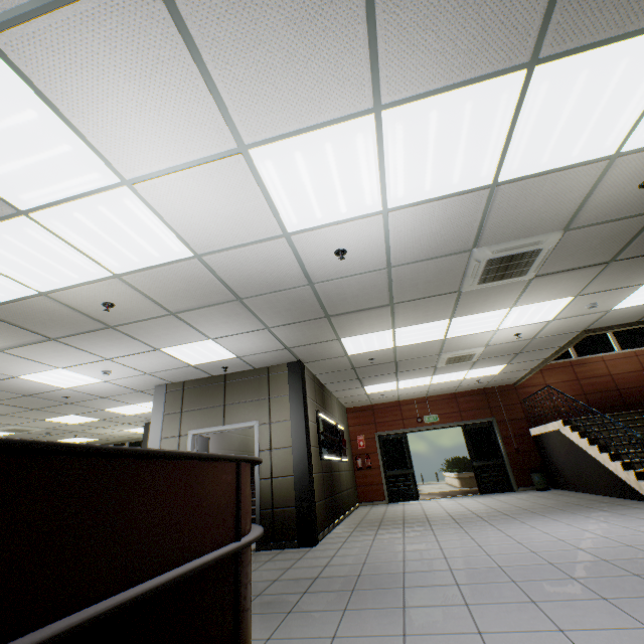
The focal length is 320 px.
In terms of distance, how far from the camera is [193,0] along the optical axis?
5.39 ft

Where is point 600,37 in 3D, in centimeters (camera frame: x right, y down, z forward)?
(171, -174, 198)

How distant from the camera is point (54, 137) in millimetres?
2182

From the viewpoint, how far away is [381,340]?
20.5 feet

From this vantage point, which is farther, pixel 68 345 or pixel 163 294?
pixel 68 345

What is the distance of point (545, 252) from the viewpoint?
12.9 feet

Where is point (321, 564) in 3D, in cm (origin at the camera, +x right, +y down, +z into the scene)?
(-1, 322, 428)

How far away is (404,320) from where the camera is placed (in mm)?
5496

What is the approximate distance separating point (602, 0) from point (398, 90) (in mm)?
1147

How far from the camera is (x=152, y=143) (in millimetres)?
2287

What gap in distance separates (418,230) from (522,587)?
11.2 ft

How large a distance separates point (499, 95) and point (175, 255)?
123 inches

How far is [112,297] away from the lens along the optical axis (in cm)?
398

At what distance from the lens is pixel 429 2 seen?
1.74m

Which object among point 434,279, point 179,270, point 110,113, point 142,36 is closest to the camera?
point 142,36

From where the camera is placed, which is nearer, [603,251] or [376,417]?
[603,251]

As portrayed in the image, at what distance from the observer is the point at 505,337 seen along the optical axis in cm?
682

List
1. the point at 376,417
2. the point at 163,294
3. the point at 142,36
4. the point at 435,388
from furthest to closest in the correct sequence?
1. the point at 376,417
2. the point at 435,388
3. the point at 163,294
4. the point at 142,36

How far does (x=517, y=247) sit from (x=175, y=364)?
6.00 meters

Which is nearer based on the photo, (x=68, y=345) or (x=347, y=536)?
(x=68, y=345)

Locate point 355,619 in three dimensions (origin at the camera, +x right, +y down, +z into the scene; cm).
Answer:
(27, 236, 256)

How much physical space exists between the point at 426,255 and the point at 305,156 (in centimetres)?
198

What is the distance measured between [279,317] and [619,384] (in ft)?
39.8
